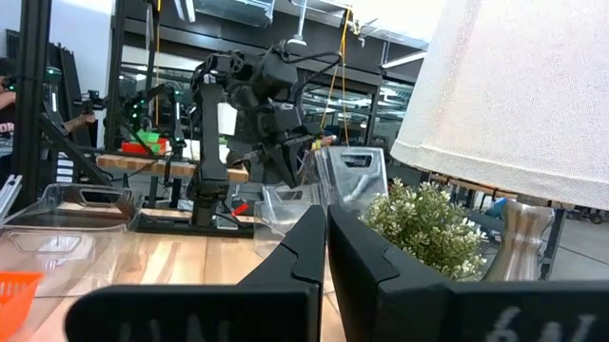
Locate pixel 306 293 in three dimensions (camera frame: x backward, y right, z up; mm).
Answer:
(-35, 0, -14)

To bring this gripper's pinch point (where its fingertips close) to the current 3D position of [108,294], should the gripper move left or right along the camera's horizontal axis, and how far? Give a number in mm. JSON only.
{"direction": "left", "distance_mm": 32}

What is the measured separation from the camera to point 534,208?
0.932 feet

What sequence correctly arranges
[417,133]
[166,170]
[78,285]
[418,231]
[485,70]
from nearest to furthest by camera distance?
1. [485,70]
2. [417,133]
3. [418,231]
4. [78,285]
5. [166,170]

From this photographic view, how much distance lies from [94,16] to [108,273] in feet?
14.09

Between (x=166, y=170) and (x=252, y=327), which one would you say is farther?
(x=166, y=170)

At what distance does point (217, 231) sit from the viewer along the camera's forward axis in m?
0.78

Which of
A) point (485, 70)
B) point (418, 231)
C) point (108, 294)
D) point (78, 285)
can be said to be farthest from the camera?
point (78, 285)

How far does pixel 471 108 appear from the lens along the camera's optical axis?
22.0 centimetres

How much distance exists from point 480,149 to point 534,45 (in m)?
0.07

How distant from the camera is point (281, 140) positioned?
0.53m

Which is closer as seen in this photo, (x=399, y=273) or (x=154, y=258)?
(x=399, y=273)

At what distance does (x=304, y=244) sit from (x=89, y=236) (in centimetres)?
57.2

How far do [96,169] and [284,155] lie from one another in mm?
511

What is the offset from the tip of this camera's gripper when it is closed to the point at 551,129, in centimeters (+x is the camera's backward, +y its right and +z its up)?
(-7.8, 14.1, 4.4)

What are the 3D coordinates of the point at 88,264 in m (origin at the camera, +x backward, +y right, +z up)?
(-0.547, -0.385, -0.167)

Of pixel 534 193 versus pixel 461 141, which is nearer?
pixel 534 193

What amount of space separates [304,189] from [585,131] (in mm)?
408

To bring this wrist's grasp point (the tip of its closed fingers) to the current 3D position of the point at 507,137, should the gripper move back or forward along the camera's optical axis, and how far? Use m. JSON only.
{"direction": "forward", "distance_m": 0.092}

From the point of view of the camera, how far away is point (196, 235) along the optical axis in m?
0.76

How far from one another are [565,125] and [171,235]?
29.76 inches

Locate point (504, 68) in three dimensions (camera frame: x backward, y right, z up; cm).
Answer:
(-20.8, 13.7, 7.0)

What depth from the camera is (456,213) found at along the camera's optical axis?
42.7 centimetres

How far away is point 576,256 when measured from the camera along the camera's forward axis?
3.52m

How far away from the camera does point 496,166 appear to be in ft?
0.66

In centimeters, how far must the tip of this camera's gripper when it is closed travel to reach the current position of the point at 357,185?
38.4

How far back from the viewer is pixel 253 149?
1.708ft
